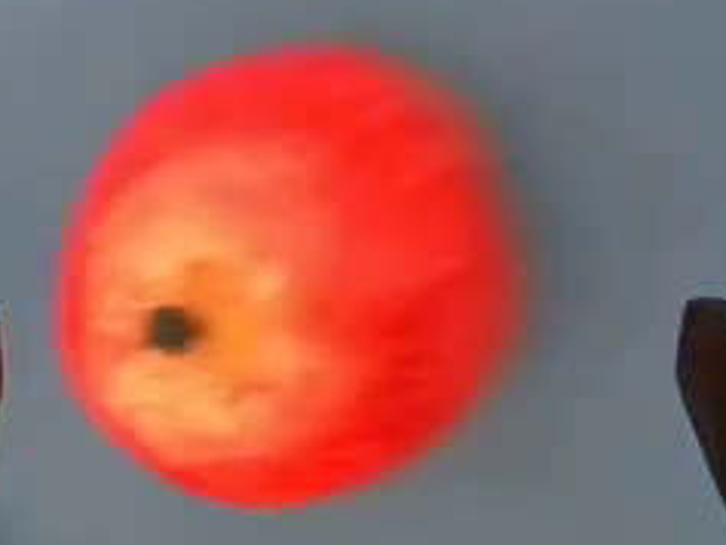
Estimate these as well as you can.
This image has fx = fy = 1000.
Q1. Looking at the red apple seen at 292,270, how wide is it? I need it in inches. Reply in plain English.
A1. Width-wise, the red apple seen at 292,270 comes in at 3.0 in.

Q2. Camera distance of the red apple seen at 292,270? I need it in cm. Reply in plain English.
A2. From the viewpoint of this photo, the red apple seen at 292,270 is 15.0 cm away.

